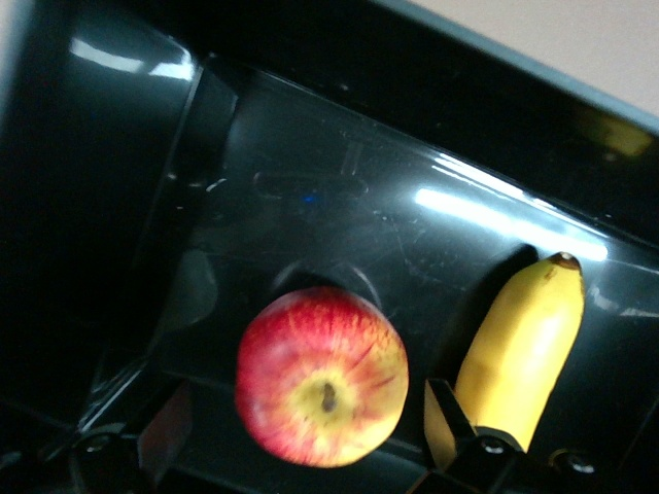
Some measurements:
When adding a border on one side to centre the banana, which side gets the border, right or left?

right

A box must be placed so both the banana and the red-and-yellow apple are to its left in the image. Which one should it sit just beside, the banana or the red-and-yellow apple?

the banana

